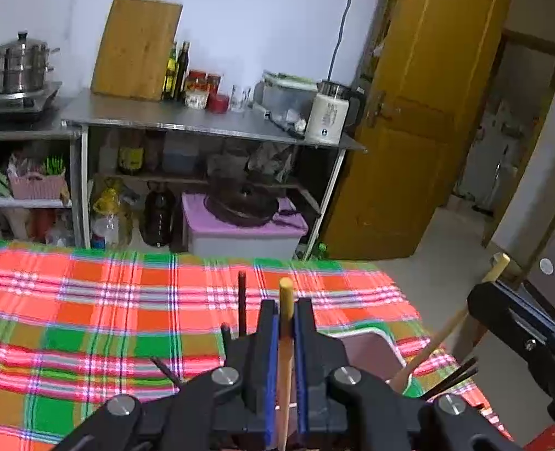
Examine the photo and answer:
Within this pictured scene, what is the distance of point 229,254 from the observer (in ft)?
4.575

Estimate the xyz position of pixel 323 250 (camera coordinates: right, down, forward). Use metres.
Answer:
(0.224, 0.123, 1.633)

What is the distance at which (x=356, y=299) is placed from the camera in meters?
0.555

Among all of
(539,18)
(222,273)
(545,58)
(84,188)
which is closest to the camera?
(222,273)

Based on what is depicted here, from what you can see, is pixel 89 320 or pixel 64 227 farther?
pixel 64 227

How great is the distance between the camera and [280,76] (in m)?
1.375

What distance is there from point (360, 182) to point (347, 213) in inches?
7.03

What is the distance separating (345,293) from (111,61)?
1318 mm

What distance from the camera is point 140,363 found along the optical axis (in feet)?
1.112

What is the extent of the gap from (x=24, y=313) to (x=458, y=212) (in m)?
3.767

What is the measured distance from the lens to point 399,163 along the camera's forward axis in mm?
1656

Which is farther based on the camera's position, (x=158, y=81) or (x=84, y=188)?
(x=158, y=81)

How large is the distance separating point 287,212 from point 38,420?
1361mm

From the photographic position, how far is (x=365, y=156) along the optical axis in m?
1.537

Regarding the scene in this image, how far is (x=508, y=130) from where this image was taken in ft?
10.390

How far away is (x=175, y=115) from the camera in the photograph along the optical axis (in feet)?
3.845

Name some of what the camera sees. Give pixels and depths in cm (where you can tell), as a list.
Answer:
- cutting board [137, 48]: 119.5 cm
- steamer pot [19, 64]: 81.3 cm
- pale wooden chopstick [285, 339]

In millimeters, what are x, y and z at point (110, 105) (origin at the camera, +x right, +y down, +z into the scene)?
(-634, -450, 1111)
